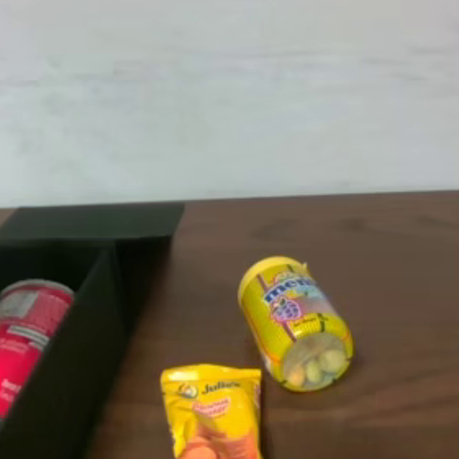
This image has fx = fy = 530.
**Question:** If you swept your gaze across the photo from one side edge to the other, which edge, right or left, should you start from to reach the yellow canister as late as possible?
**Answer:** left

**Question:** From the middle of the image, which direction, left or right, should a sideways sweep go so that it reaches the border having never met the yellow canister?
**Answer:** left

